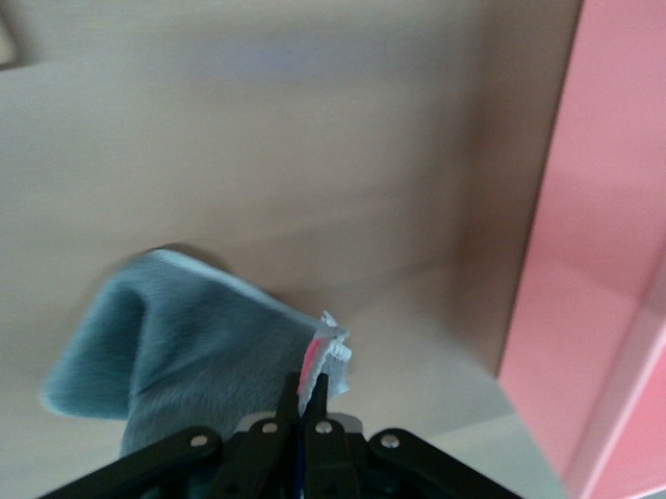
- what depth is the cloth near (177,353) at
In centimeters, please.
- Around 21.5cm.
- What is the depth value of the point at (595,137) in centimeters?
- 19.4cm, roughly.
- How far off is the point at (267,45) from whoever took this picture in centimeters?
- It's about 17.2cm away.
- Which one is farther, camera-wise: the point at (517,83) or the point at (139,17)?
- the point at (517,83)
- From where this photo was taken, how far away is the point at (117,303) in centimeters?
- The camera is 20.5cm from the point at (117,303).
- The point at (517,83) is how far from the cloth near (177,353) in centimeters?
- They're about 23.0cm apart.
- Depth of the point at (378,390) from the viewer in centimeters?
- The depth is 29.9cm.
